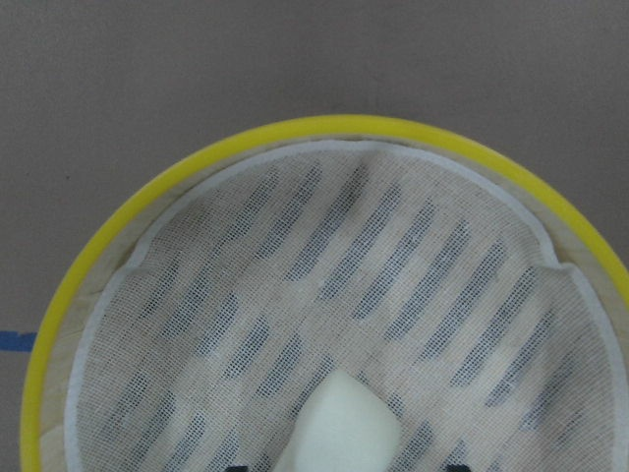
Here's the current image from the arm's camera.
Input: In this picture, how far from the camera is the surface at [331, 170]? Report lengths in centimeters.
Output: 17.8
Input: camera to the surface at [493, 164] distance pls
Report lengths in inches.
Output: 6.0
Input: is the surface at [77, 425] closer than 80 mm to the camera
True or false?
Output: False.
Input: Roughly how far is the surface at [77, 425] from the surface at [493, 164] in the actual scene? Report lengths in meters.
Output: 0.182
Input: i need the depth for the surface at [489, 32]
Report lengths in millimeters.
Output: 206
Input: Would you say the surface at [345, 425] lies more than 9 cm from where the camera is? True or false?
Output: True.
